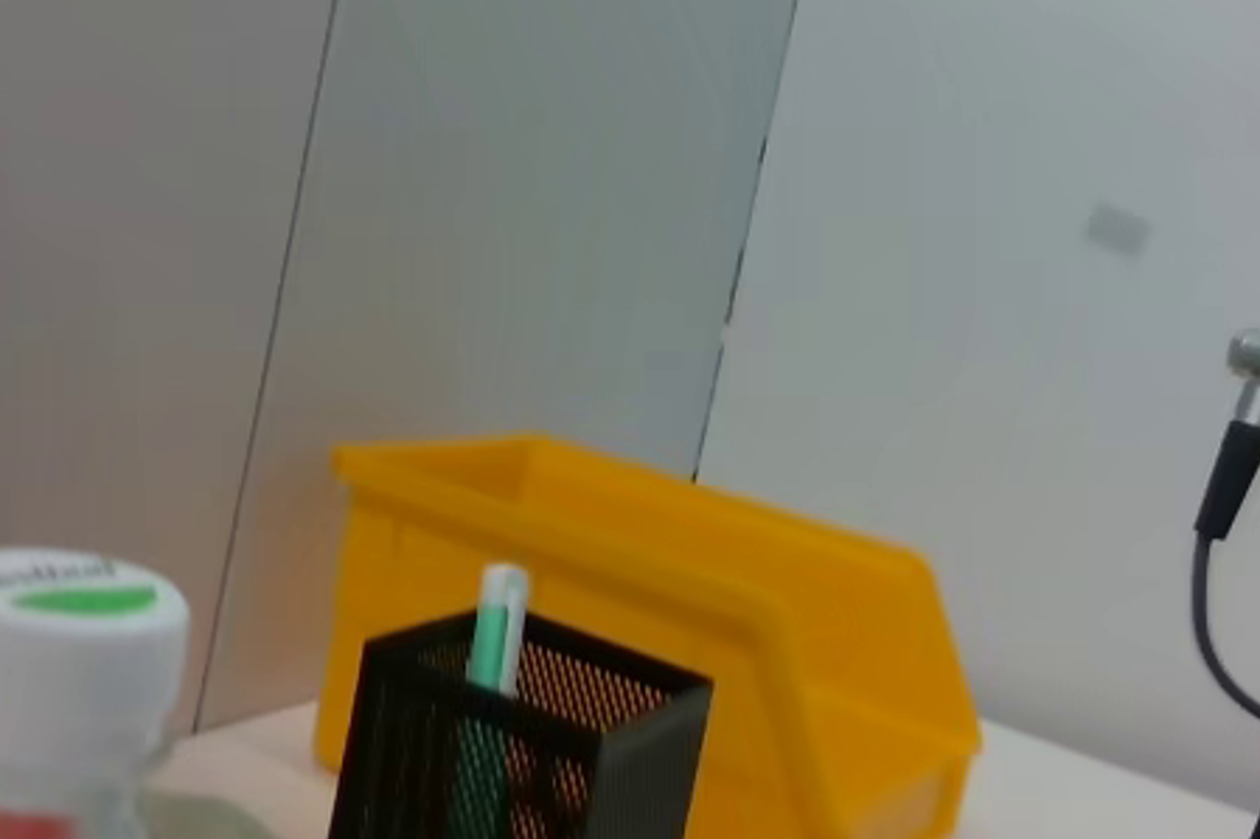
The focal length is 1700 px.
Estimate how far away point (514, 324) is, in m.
0.794
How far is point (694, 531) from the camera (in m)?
0.694
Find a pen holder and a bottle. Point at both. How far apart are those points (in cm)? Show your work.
Pen holder: at (506, 795), depth ≈ 42.4 cm
Bottle: at (29, 767), depth ≈ 20.2 cm
Difference in the image plane ≈ 8.9 cm
Depth difference = 42.4 - 20.2 = 22.2 cm
Straight-line distance = sqrt(difference in the image plane^2 + depth difference^2) = sqrt(8.9^2 + 22.2^2) = 23.9 cm
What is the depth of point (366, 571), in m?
0.628
